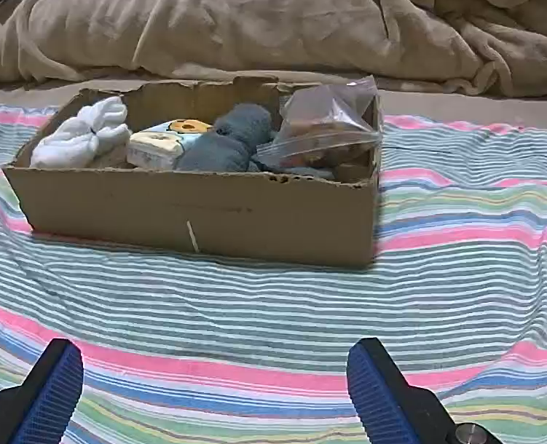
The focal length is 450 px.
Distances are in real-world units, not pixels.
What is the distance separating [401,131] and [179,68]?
0.325m

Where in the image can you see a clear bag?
(328, 127)

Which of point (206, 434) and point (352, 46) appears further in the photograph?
point (352, 46)

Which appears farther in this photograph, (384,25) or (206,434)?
(384,25)

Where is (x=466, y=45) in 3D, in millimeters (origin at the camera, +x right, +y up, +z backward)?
(239, 210, -479)

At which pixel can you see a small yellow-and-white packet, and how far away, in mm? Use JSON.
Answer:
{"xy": [160, 145], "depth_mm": 303}

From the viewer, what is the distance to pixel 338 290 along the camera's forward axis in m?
0.257

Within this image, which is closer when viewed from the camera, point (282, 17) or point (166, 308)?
point (166, 308)

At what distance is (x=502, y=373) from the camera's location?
0.195 meters

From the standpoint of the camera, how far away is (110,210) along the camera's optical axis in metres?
0.281

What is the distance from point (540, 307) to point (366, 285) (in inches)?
4.36

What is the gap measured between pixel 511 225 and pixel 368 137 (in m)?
0.121

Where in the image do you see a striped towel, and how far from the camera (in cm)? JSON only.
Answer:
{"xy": [477, 287], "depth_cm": 24.8}

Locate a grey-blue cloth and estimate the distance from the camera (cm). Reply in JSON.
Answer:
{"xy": [233, 137], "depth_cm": 29.6}

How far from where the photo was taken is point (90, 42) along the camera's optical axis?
561 mm

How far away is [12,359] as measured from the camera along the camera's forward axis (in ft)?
0.761

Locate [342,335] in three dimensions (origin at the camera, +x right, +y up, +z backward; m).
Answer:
(0.038, -0.061, -0.237)

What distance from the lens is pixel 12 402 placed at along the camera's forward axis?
7.5cm

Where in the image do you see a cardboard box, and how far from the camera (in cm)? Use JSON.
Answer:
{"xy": [200, 214], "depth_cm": 26.5}

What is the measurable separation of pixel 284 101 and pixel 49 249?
0.209 m

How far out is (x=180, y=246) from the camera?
0.290 metres

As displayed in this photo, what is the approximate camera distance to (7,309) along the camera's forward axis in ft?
0.851
